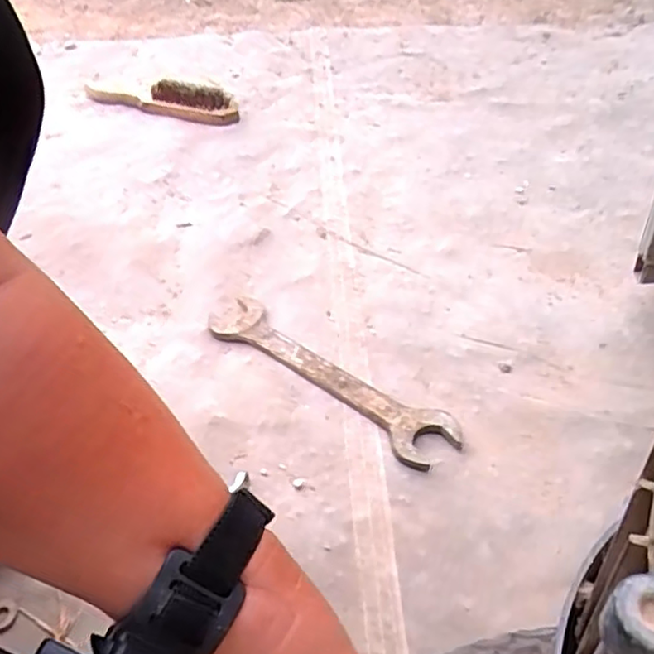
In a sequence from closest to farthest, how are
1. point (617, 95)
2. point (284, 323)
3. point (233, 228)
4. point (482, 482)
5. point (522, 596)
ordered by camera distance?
point (522, 596) → point (482, 482) → point (284, 323) → point (233, 228) → point (617, 95)

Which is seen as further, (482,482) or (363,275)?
(363,275)

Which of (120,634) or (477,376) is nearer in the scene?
(120,634)

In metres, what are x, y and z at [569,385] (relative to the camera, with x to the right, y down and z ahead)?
(0.217, 0.052, 0.588)

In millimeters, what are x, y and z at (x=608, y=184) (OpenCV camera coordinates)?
(329, -167, 766)

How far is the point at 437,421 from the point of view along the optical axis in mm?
569

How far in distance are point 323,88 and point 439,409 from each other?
631 millimetres

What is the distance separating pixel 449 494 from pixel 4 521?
362mm

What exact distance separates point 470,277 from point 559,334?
0.115m

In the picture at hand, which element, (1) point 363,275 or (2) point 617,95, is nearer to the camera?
(1) point 363,275

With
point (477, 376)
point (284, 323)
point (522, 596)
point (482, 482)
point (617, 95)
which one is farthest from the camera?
point (617, 95)

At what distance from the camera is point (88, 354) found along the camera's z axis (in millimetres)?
262

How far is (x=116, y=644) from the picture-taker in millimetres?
266

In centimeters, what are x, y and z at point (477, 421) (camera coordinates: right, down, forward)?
(13.1, 8.3, 57.3)

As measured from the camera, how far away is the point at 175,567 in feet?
0.856

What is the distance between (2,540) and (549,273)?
0.580m

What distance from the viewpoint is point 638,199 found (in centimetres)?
74.3

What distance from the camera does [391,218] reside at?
0.767m

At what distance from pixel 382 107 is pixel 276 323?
1.430ft

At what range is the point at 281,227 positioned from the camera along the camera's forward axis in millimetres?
779

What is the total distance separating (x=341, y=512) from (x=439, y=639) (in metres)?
0.116

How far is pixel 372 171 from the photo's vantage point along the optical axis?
83.6cm

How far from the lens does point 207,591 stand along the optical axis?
259 millimetres
